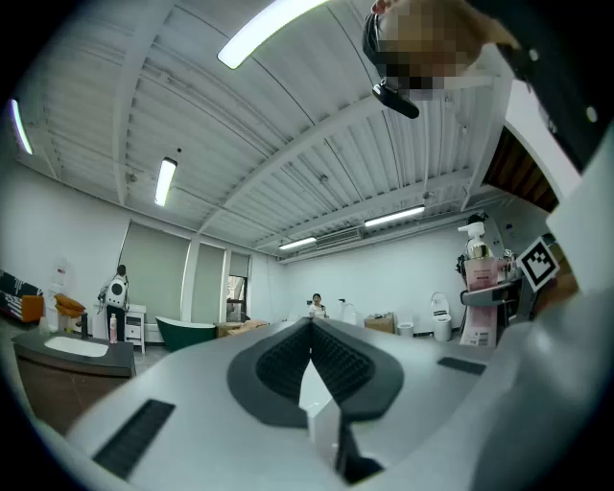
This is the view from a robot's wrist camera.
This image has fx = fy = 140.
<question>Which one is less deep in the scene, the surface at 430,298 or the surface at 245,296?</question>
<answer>surface at 430,298</answer>
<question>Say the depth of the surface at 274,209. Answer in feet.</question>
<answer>9.4</answer>
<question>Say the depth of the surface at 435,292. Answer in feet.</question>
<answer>8.6</answer>
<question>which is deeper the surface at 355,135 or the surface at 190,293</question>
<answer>surface at 190,293</answer>
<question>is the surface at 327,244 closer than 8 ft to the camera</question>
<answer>No.</answer>
